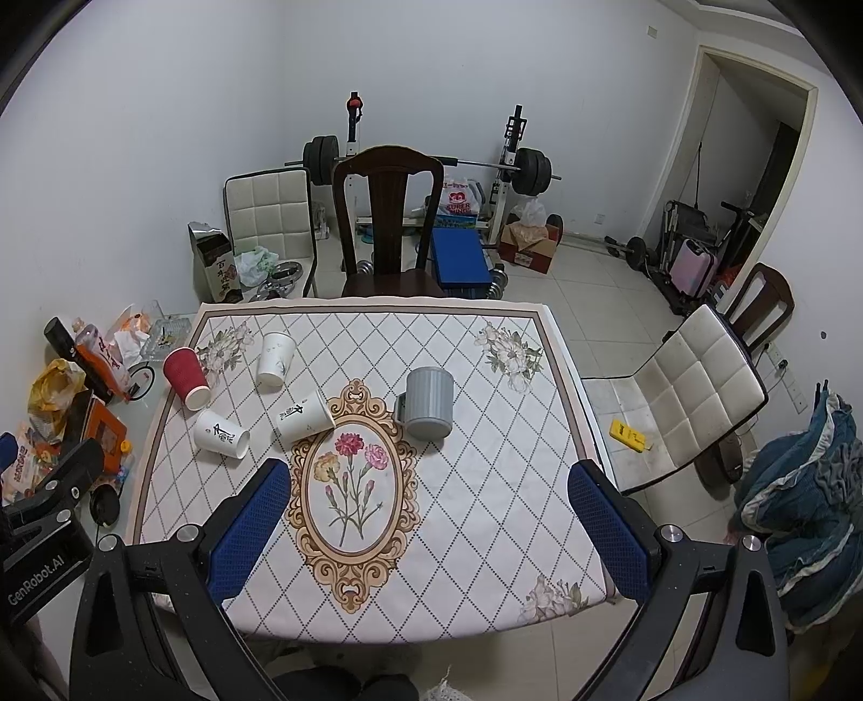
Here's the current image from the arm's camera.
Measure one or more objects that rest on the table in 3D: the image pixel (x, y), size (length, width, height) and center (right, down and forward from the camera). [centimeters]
1. white paper cup: [212, 432]; [8.9, 5.7, 6.6]; [-34.7, 14.4, 46.1] cm
2. white paper cup: [312, 415]; [9.0, 5.0, 6.6]; [-20.4, 11.7, 50.2] cm
3. gray mug: [425, 410]; [9.8, 9.2, 7.7]; [-1.3, 9.5, 53.7] cm
4. white paper cup: [278, 349]; [8.6, 5.7, 6.4]; [-28.8, 2.2, 57.6] cm

